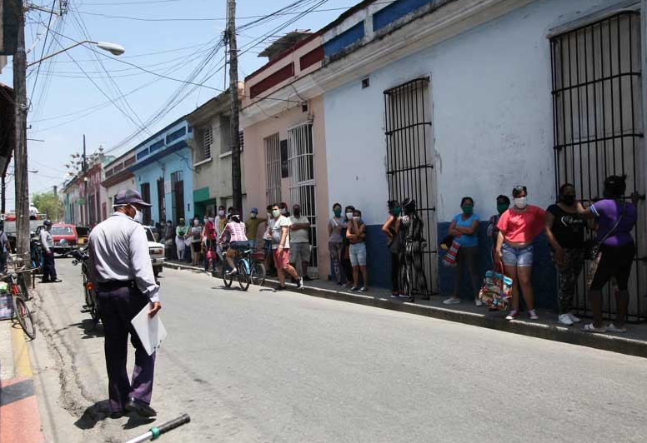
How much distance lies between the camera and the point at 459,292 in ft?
32.5

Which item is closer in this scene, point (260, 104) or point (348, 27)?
point (348, 27)

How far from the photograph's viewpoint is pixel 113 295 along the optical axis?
4573mm

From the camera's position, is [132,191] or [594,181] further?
[594,181]

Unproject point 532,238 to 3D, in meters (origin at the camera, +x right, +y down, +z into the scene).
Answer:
(2.77, 0.23, 7.91)

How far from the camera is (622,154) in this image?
297 inches

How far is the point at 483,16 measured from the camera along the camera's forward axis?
31.4 feet

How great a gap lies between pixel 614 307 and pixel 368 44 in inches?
280

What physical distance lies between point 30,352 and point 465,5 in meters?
8.31

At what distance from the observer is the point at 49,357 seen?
753 cm

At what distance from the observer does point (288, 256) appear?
1316 centimetres

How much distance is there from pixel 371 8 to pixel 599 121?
241 inches

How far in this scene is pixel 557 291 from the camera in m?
8.38

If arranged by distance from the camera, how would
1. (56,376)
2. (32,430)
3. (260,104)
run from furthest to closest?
(260,104) > (56,376) > (32,430)

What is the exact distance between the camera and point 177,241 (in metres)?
23.8

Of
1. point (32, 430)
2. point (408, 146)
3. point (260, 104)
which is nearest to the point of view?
point (32, 430)

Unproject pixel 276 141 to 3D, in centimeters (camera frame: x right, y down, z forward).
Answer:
(-140, -239, 1768)

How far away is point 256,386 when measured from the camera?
540 cm

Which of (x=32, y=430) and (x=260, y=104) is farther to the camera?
(x=260, y=104)

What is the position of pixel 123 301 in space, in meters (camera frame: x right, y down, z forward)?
(-1.53, 0.61, 4.58)

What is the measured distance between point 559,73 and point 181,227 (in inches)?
709

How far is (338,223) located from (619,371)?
25.5 ft

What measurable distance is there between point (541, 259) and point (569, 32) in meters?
3.18
